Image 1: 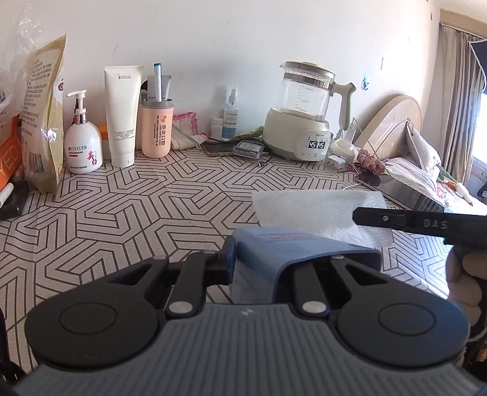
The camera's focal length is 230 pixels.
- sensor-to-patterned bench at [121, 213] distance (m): 0.264
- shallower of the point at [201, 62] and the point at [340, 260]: point at [340, 260]
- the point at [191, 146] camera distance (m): 0.502
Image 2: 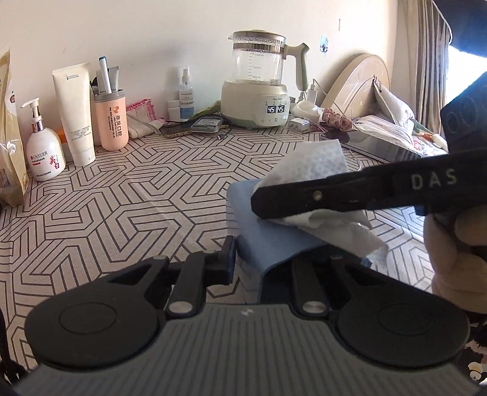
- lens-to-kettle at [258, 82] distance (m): 0.470
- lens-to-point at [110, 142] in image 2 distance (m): 0.373
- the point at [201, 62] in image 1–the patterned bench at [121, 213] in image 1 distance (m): 0.404
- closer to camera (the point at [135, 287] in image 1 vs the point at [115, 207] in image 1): point at [135, 287] in image 1
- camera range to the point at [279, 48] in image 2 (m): 0.451
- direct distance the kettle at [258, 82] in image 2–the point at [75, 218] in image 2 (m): 0.441
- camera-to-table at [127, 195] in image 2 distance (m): 0.273
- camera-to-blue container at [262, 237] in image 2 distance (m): 0.112
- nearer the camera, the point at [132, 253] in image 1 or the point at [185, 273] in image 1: point at [185, 273] in image 1
